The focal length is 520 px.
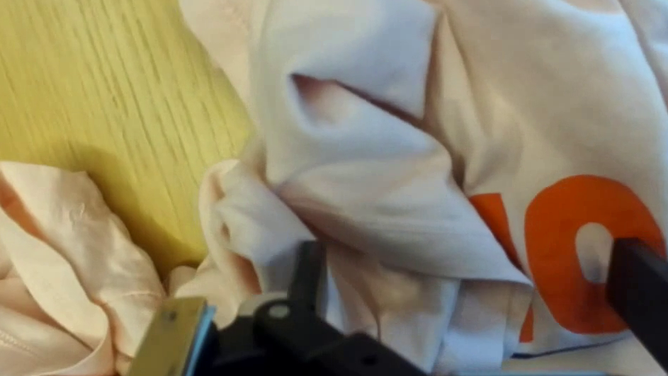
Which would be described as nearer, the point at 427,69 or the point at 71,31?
the point at 427,69

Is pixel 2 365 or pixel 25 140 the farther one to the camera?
pixel 25 140

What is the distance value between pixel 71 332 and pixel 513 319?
0.168 m

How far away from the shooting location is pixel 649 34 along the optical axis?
0.528 ft

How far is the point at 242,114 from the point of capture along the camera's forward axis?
0.212m

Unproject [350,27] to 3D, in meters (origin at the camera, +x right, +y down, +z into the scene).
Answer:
(0.005, -0.047, 0.153)

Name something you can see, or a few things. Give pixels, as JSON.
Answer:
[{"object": "orange printed ring", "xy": [552, 261]}]

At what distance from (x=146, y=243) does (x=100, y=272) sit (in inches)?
1.00

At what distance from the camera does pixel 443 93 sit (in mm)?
173

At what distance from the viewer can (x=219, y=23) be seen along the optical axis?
19.3 centimetres

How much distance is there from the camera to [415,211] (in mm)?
164

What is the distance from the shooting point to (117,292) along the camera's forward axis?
0.677 feet

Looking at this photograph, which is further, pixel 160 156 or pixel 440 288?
pixel 160 156

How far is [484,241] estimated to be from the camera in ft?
0.544

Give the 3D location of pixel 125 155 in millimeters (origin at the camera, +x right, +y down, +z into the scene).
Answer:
(-86, -13, 226)

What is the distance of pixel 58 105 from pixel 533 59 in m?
0.189

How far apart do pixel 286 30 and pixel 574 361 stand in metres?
0.148

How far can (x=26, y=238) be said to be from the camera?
0.211 meters
